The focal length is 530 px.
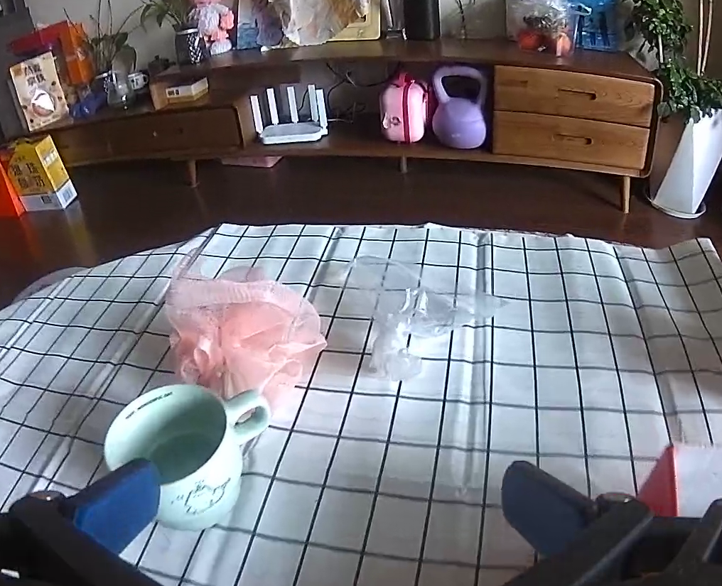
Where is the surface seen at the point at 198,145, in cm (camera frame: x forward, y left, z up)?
(176.6, 56.6, 53.1)

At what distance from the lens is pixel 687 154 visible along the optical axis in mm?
1369

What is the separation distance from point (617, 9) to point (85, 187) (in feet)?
7.086

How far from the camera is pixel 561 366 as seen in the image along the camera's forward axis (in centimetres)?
42.2

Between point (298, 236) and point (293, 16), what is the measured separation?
4.344 ft

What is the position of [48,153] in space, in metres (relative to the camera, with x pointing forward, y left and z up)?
(1.802, 1.232, 0.588)

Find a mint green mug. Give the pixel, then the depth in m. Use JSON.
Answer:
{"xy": [182, 454], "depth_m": 0.352}

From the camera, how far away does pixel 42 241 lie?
172.0 centimetres

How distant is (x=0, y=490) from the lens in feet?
1.150

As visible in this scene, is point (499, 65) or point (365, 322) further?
point (499, 65)

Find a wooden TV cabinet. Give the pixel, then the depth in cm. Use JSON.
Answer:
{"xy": [487, 121], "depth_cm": 152.9}

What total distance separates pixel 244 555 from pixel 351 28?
1.698 metres

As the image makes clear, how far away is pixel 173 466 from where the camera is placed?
347 mm

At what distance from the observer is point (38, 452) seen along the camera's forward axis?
0.383 meters

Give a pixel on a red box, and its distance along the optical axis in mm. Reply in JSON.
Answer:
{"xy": [661, 483], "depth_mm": 230}

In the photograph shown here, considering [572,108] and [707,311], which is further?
[572,108]

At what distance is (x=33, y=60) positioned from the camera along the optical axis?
1717 mm

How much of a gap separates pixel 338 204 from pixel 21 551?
163.2cm

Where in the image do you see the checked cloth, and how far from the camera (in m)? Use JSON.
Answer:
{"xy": [558, 355], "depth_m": 0.432}

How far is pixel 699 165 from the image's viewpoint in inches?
54.47

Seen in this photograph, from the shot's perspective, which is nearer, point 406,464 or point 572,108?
point 406,464

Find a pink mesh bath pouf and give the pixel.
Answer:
[242,330]
